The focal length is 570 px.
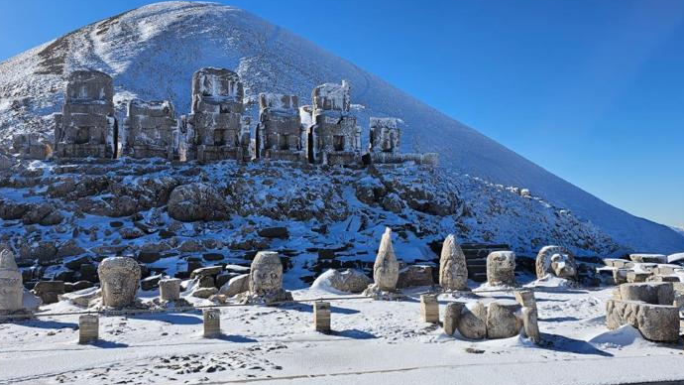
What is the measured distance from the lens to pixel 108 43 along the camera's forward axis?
52.1 meters

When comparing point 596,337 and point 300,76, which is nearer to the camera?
point 596,337

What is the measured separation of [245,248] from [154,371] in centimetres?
1066

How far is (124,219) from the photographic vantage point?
61.5 feet

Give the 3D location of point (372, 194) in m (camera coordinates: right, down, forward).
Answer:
(1.16, 0.09, 22.10)

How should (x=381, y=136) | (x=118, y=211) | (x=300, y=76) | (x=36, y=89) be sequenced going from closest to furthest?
(x=118, y=211)
(x=381, y=136)
(x=36, y=89)
(x=300, y=76)

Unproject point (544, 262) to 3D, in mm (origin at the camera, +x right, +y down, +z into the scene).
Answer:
(5677, 1957, 16216)

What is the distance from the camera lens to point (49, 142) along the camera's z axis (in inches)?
1042

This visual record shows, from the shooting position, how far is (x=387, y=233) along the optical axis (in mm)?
13899

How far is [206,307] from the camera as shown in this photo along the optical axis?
37.1ft

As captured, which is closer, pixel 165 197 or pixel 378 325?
pixel 378 325

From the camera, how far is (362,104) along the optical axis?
50524 mm

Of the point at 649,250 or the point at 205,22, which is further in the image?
the point at 205,22

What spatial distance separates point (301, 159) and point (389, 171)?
366cm

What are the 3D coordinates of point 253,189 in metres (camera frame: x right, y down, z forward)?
(-3.20, -0.13, 20.63)

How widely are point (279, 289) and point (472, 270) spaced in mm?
7144

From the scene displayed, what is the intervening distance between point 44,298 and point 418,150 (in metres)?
31.2

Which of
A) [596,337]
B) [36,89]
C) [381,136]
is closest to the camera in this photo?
[596,337]

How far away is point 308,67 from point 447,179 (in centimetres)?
3242

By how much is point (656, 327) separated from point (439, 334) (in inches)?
128

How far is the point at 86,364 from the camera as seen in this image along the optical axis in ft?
25.8

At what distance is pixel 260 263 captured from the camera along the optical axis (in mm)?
12698

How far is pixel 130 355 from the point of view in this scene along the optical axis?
8.33 metres
